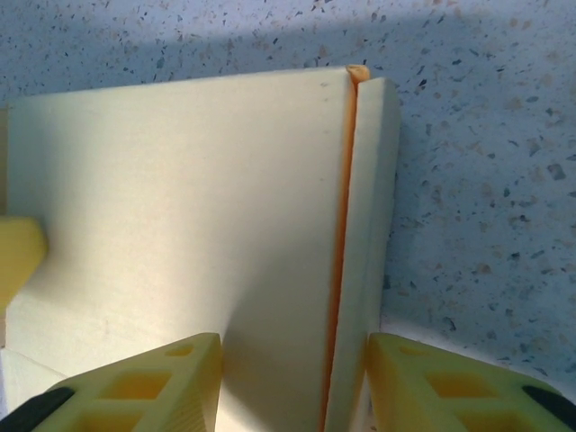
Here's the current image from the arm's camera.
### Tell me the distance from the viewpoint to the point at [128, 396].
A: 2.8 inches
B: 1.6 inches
A

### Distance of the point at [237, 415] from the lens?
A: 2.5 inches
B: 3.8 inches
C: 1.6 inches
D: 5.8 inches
B

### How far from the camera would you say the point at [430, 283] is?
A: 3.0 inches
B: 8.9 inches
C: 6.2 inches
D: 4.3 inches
D

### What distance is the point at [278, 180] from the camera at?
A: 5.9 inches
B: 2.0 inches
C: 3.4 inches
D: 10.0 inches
C

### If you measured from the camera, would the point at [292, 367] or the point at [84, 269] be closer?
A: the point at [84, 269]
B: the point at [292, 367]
B

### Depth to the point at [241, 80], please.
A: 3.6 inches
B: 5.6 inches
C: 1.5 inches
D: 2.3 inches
A

